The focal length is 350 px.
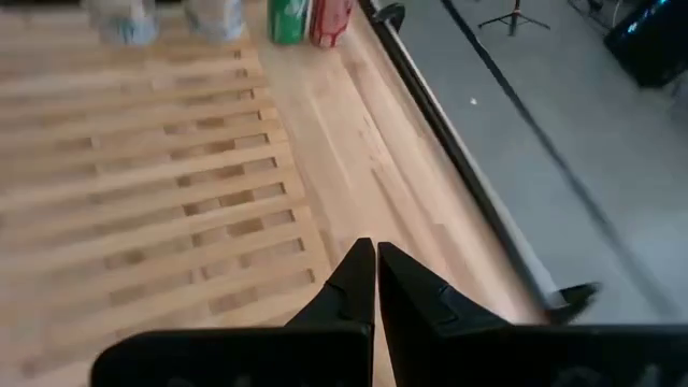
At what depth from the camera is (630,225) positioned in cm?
175.9

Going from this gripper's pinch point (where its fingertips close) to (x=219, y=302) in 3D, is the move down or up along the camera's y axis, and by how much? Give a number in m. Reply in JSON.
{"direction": "down", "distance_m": 0.063}

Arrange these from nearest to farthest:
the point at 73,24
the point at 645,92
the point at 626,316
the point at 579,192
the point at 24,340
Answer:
1. the point at 24,340
2. the point at 73,24
3. the point at 626,316
4. the point at 579,192
5. the point at 645,92

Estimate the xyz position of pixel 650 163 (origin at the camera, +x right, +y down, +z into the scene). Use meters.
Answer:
(1.745, -0.170, 2.005)

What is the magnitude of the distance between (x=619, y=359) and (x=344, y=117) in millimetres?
558

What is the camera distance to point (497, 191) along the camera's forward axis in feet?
5.427

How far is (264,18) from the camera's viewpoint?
2.075 feet

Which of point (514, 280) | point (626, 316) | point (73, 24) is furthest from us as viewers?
point (626, 316)

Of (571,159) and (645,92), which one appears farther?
(645,92)

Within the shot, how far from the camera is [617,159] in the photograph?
1960 mm

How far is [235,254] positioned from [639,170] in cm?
241.9

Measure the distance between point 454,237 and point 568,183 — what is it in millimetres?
1606

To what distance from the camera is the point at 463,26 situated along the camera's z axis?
2175mm

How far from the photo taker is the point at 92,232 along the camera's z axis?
0.849ft

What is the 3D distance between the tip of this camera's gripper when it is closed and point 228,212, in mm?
212

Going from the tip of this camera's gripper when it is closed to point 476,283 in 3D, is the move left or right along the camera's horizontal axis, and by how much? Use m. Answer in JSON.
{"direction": "right", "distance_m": 0.168}

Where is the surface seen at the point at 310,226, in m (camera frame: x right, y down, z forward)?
(-0.035, 0.028, 0.300)

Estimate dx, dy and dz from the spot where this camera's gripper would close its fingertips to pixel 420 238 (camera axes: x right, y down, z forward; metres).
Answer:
(0.091, 0.046, 0.396)

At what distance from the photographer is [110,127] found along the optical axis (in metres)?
0.298

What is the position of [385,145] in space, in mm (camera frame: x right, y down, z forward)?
(56, -77, 566)

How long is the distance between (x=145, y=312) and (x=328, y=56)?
1.698ft

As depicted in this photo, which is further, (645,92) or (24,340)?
(645,92)

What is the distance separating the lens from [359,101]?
59.6 cm

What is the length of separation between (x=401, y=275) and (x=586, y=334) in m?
0.046

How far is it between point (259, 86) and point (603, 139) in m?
2.283

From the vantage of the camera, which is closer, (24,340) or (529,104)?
(24,340)

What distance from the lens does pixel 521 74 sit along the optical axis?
2097 mm
